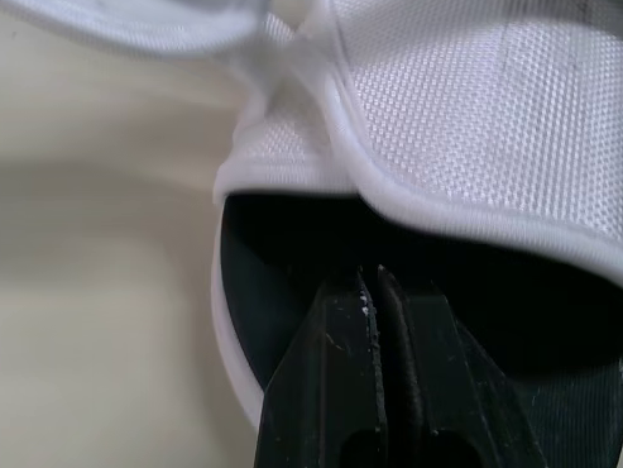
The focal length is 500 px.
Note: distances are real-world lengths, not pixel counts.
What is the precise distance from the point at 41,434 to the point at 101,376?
16 mm

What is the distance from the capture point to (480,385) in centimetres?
6.2

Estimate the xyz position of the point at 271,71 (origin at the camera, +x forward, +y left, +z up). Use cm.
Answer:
(10.9, 0.9, 3.5)

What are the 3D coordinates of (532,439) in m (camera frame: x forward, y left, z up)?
(0.058, -0.026, -0.025)

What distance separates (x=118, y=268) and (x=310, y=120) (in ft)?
0.220

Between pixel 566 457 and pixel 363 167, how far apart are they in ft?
0.216

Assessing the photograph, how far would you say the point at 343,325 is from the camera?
2.75 inches

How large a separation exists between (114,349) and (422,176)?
83 mm

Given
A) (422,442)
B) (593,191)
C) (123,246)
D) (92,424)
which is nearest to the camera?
(422,442)

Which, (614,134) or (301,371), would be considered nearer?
(301,371)

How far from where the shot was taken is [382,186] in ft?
0.280

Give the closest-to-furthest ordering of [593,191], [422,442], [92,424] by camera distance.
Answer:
[422,442], [593,191], [92,424]

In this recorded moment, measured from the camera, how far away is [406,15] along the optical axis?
104 mm

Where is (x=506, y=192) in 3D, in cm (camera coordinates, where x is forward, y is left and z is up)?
(8.1, -3.2, 0.7)

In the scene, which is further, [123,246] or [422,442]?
[123,246]

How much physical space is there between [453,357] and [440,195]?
0.095 feet

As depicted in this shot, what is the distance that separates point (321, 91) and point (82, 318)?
0.080 m

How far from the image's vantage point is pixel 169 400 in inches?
4.40

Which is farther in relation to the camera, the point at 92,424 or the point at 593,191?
the point at 92,424

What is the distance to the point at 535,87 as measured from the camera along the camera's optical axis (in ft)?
0.302

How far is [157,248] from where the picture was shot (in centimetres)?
13.6

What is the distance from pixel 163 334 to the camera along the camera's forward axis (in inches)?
4.76

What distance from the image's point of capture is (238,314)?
0.109 metres
